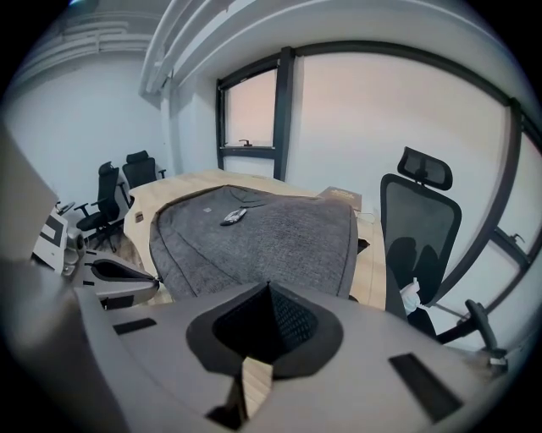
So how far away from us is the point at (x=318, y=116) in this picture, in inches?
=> Somewhere near 28.1 inches.
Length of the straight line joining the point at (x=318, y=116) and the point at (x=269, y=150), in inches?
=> About 18.5 inches apart.
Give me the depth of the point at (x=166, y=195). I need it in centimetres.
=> 52.0 centimetres or so.
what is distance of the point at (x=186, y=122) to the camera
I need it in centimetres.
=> It's about 117.9 centimetres away.
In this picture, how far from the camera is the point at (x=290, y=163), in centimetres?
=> 100.9 centimetres, roughly.
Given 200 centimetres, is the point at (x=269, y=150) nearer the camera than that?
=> yep
